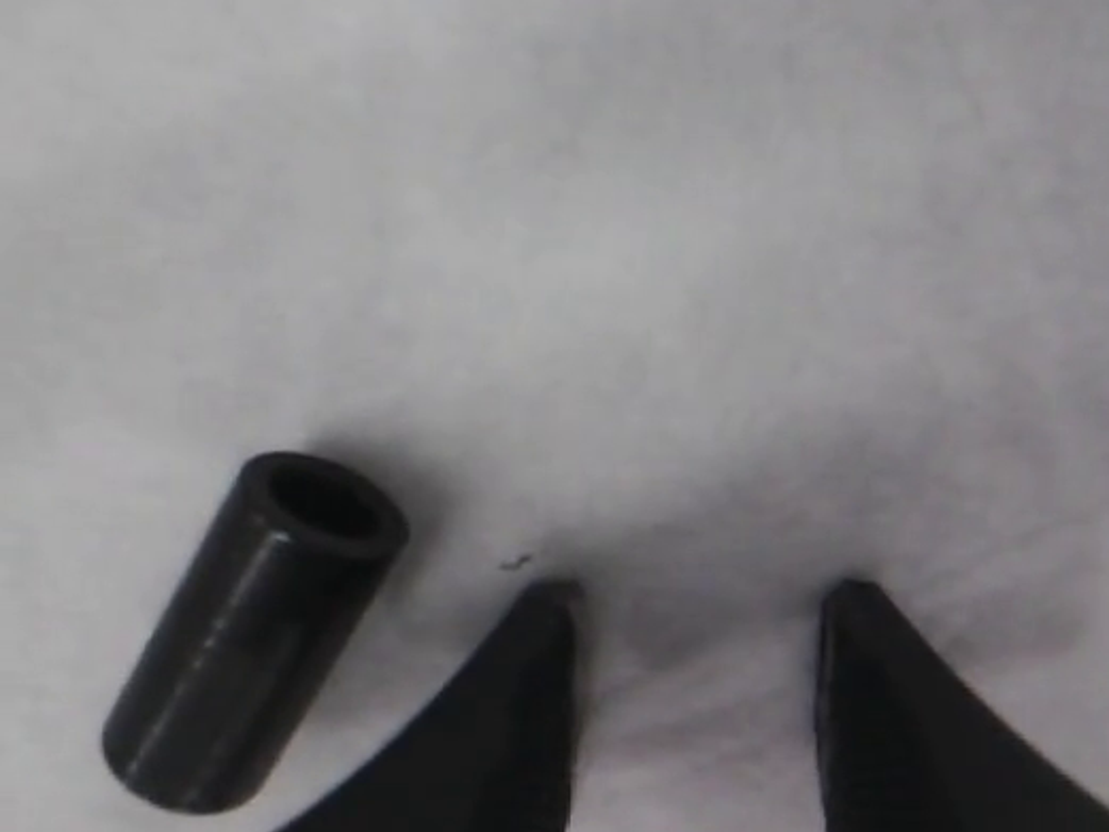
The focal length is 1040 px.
Prompt: Width of the sleeve at (254, 624) please.
Response: The estimated width of the sleeve at (254, 624) is 1.6 centimeters.

Prompt: The sleeve at (254, 624) is how far from the camera?
Response: Relative to the camera, the sleeve at (254, 624) sits at a depth of 9.7 centimeters.

